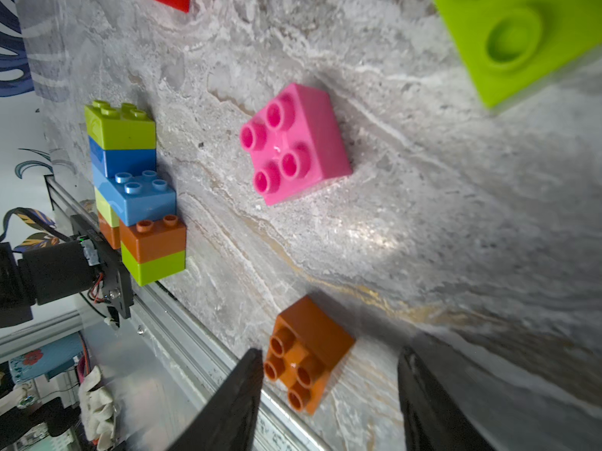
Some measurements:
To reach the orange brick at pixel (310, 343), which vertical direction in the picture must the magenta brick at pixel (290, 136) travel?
Down.
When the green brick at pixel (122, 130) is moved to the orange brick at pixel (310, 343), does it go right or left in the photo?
Right.
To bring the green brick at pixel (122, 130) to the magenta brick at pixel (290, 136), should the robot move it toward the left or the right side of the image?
Right.
